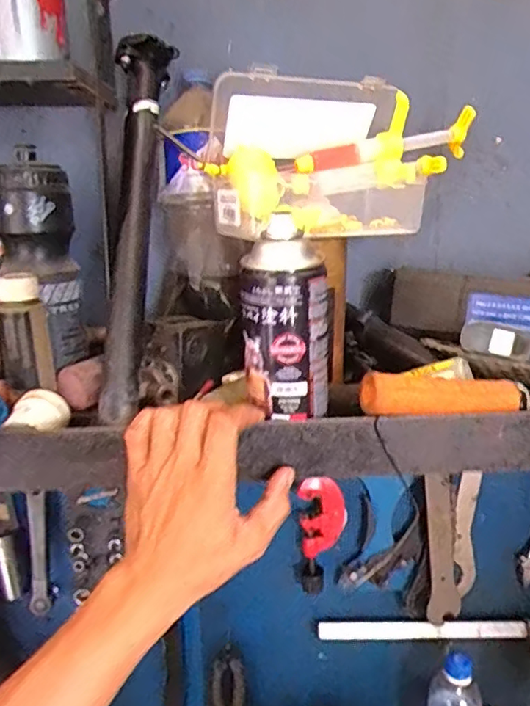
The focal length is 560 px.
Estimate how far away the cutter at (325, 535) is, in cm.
68.0
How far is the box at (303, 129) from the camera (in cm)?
52.8
